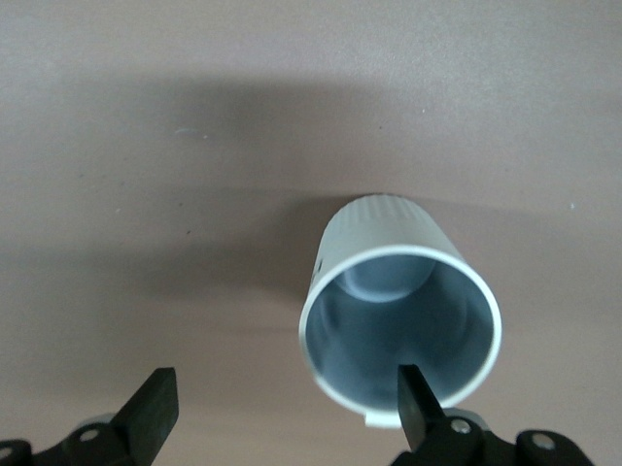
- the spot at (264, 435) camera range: 309 millimeters
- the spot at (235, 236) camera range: 249 millimeters
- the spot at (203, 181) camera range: 238 millimeters
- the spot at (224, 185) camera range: 237 millimeters
